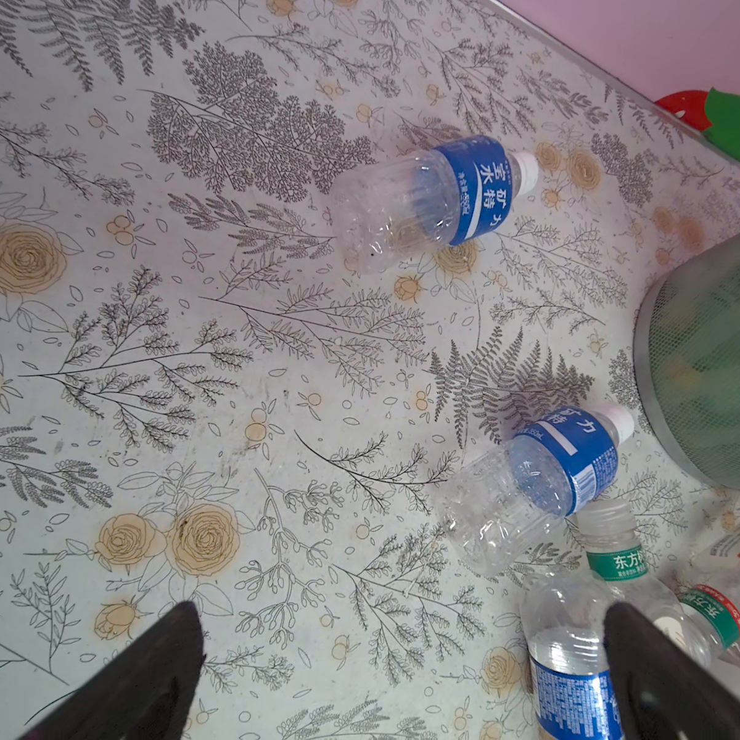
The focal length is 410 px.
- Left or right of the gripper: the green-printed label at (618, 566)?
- Right
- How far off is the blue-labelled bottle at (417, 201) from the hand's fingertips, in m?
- 0.231 m
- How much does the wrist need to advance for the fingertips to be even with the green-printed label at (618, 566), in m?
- 0.152 m
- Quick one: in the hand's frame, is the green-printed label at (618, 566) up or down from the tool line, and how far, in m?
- 0.155 m down
